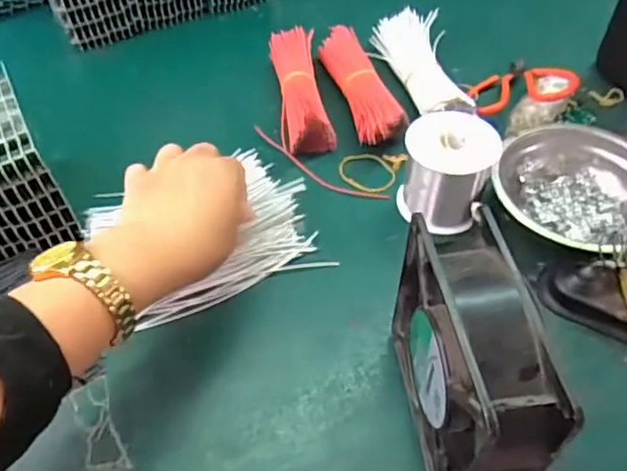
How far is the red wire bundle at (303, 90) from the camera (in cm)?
52.8
